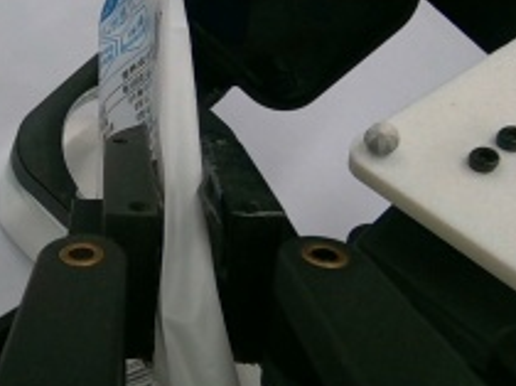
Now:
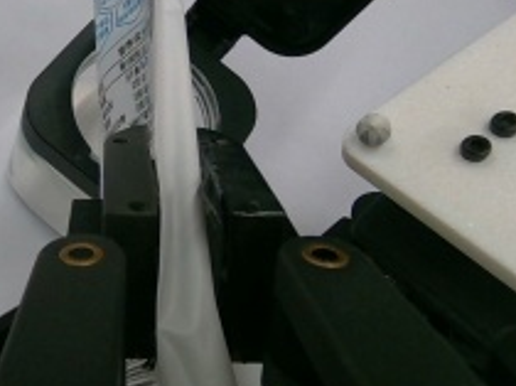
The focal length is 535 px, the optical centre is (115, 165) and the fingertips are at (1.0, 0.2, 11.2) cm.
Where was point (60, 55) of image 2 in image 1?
[55, 91]
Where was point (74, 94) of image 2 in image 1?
[66, 133]
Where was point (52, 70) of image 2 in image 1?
[46, 106]
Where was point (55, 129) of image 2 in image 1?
[43, 165]
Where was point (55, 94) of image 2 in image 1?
[46, 131]
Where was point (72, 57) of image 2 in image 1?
[66, 95]
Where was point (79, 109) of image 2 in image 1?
[70, 146]
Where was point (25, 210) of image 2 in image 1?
[9, 242]
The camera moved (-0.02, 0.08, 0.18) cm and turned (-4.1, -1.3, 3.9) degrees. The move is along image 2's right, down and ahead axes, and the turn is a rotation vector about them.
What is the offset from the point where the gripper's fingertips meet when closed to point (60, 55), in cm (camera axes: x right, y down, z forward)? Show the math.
Match in image 1: (55, 91)
Lens distortion: small
Corrected for the turn = (55, 91) rotated by (4.1, 1.3, -3.9) degrees = (60, 56)
Parallax in y = 56 - 55 = 1 px, too small to triangulate
Depth: about 19.3 cm
Right of the camera = (x - centre x) * depth / focal length = (60 - 115) * 19.3 / 535 = -2.0 cm
Down from the camera = (y - centre y) * depth / focal length = (55 - 165) * 19.3 / 535 = -4.0 cm
Offset = (right, down, depth) - fingertips = (-2.0, -4.0, 19.3) - (1.0, 0.2, 11.2) = (-3.0, -4.2, 8.1) cm
Would closing now pinch that exact spot? no
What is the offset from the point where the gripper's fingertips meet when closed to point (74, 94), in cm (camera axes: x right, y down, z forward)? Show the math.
Match in image 1: (66, 133)
Lens distortion: small
Corrected for the turn = (66, 133) rotated by (4.1, 1.3, -3.9) degrees = (75, 97)
Parallax in y = 97 - 94 = 3 px, too small to triangulate
Depth: about 18.9 cm
Right of the camera = (x - centre x) * depth / focal length = (74 - 115) * 18.9 / 535 = -1.4 cm
Down from the camera = (y - centre y) * depth / focal length = (94 - 165) * 18.9 / 535 = -2.5 cm
Offset = (right, down, depth) - fingertips = (-1.4, -2.5, 18.9) - (1.0, 0.2, 11.2) = (-2.4, -2.7, 7.7) cm
Would closing now pinch that exact spot? no
